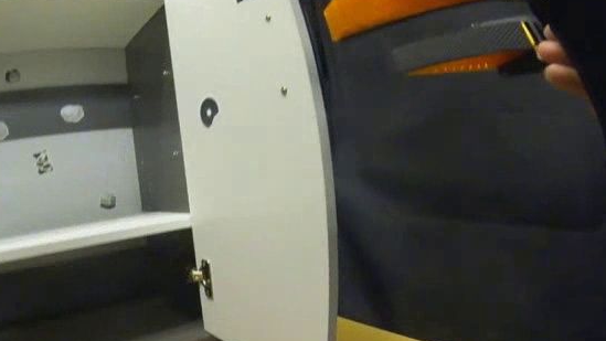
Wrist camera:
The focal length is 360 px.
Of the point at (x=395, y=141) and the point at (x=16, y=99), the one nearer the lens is the point at (x=16, y=99).
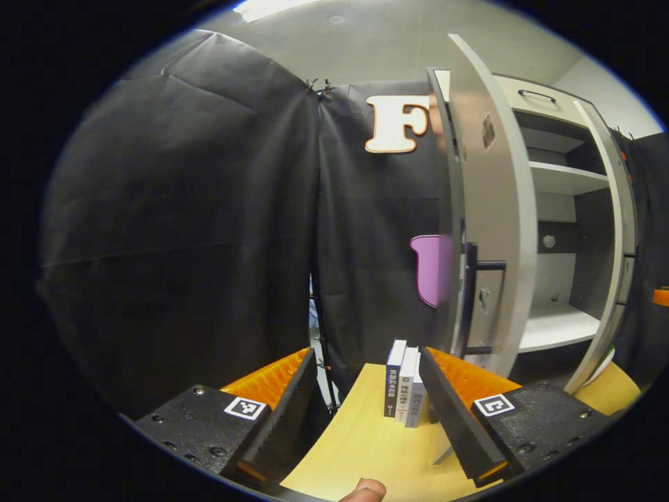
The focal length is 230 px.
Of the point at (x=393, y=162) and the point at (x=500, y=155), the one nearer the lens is the point at (x=500, y=155).
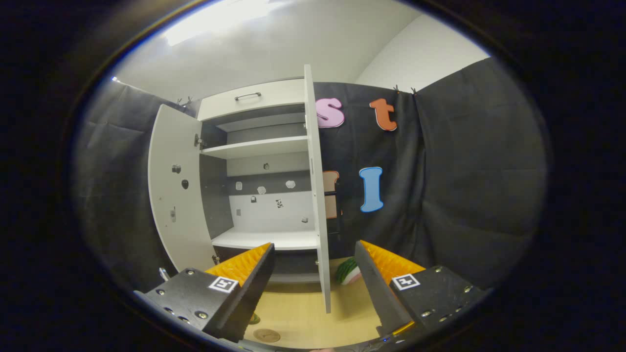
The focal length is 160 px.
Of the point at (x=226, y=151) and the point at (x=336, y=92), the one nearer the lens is the point at (x=226, y=151).
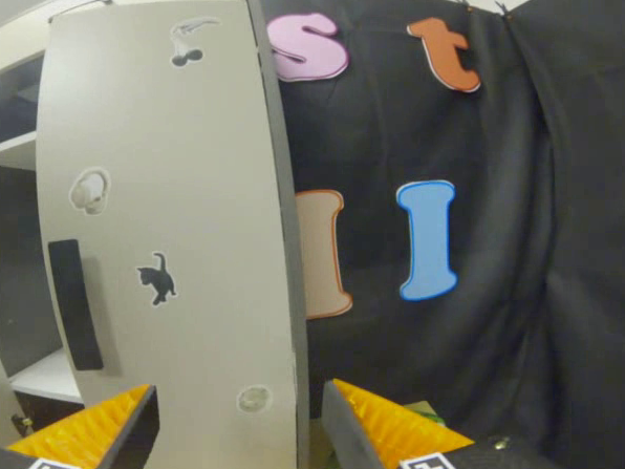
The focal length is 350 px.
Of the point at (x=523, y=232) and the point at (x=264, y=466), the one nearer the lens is the point at (x=264, y=466).
